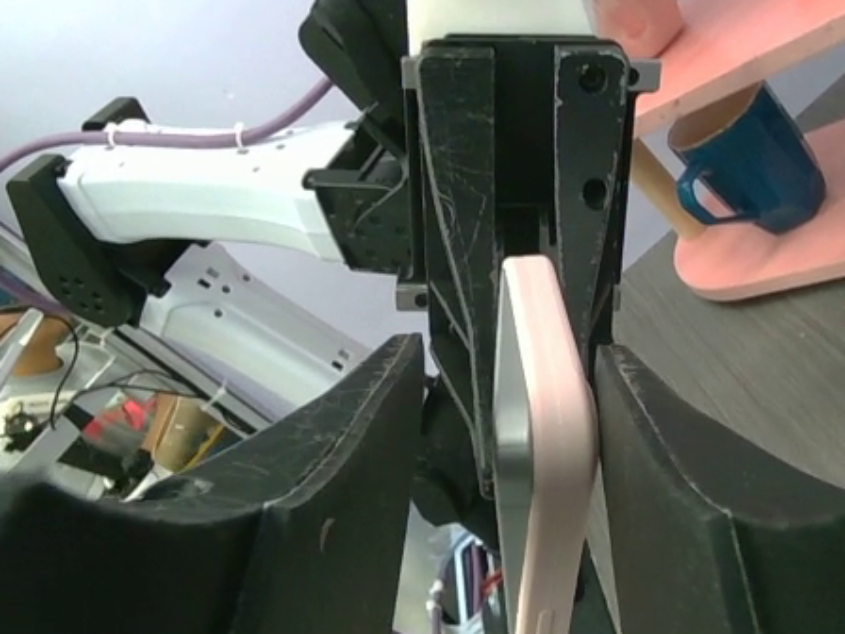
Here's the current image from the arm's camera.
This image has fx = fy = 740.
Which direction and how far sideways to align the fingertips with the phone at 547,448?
Right 0.8 cm.
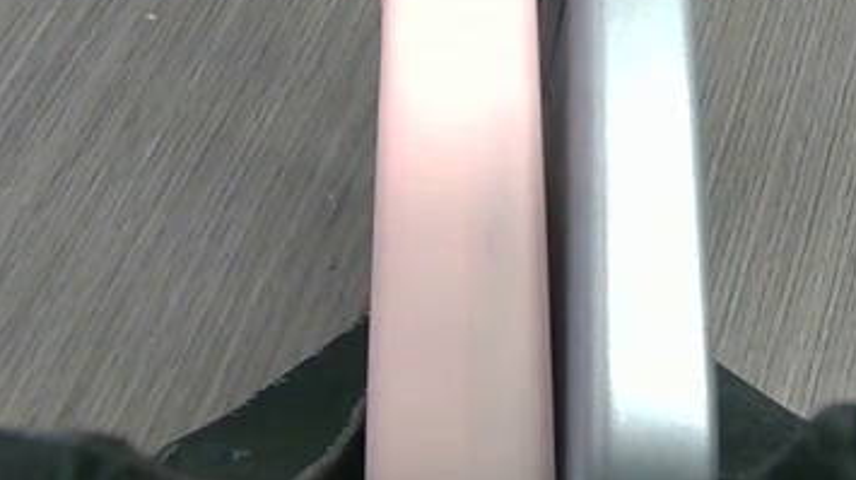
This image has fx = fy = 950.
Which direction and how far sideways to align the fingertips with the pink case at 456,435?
Left 0.3 cm.
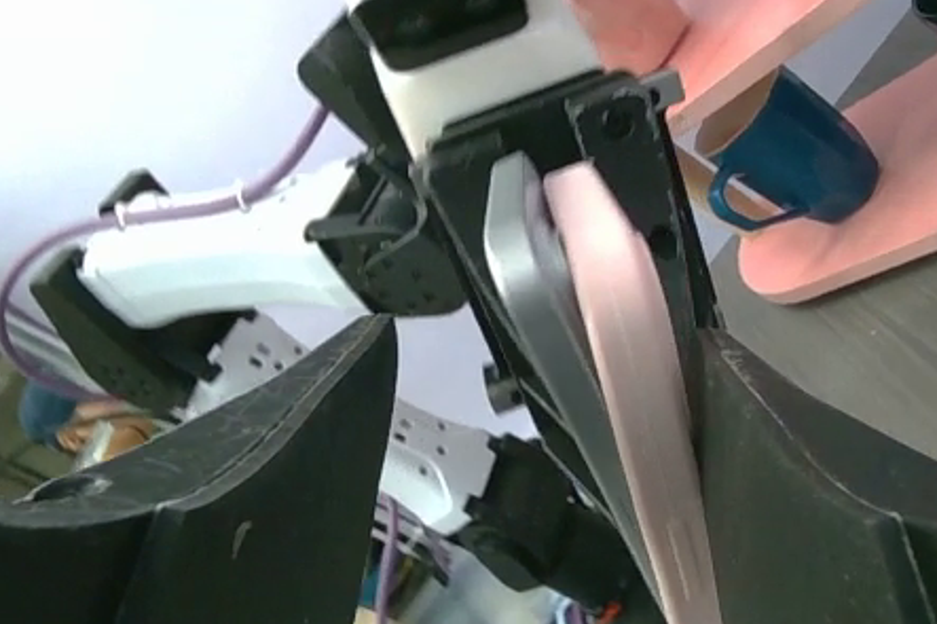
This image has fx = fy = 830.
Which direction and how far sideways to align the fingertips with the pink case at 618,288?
Right 1.3 cm.
